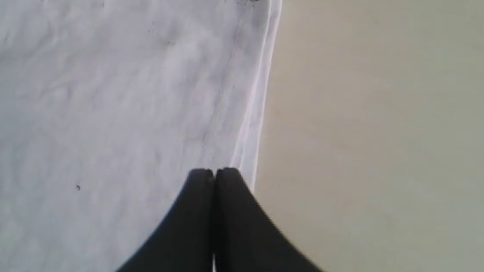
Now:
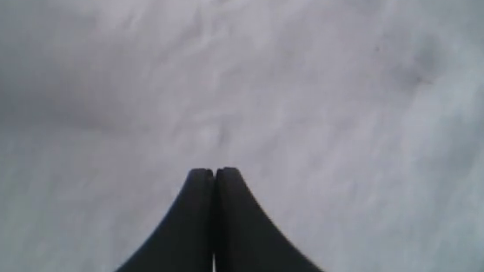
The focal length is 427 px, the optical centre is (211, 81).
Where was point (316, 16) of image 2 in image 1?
[114, 17]
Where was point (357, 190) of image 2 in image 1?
[142, 107]
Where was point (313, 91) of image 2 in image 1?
[116, 59]
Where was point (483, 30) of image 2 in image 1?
[200, 11]
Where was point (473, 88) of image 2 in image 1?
[196, 42]
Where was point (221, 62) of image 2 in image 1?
[63, 51]
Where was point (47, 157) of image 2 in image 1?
out of view
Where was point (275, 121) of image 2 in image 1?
[97, 79]
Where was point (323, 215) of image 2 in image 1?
[126, 123]
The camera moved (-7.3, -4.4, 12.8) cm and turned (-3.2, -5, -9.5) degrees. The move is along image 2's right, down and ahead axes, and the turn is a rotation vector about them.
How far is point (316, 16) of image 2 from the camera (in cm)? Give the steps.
Same point in image 1: (114, 17)
Lens distortion: small
With the camera's turn undone = (114, 17) rotated by (3.2, 5, 9.5) degrees = (165, -18)
Disparity in x = 165 - 316 = -151 px
Pixels from centre = 165 - 211 = -46 px
Depth = (focal length · move right - pixels from centre · move ahead) / disparity = (427 · (-7.3) - (-46) · 12.8) / (-151) = (-3117.1 - (-588.8)) / (-151) = -2528.3 / (-151) = 16.7 cm
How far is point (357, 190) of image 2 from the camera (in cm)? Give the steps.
Same point in image 1: (142, 107)
Lens distortion: small
With the camera's turn undone = (142, 107) rotated by (3.2, 5, 9.5) degrees = (178, 75)
Disparity in x = 178 - 357 = -179 px
Pixels from centre = 178 - 211 = -33 px
Depth = (focal length · move right - pixels from centre · move ahead) / disparity = (427 · (-7.3) - (-33) · 12.8) / (-179) = (-3117.1 - (-422.4)) / (-179) = -2694.7 / (-179) = 15.1 cm
